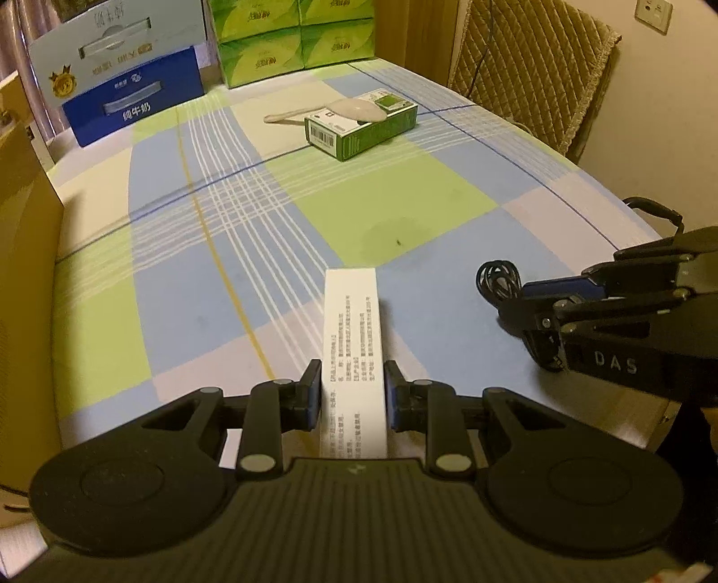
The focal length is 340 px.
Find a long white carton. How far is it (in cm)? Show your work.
Pixel: (352, 332)
Opposite edges: (322, 364), (382, 362)
Size in pixels = √((382 − 322)² + (364 − 362)²) = 60 px
Actual size ≈ 2.5 cm
Distance from the camera = focal length × actual size ÷ size in pixels = 340 × 2.5 ÷ 60 = 14.2 cm
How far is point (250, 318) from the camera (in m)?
0.198
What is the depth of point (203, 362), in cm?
17.8
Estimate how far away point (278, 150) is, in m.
0.314
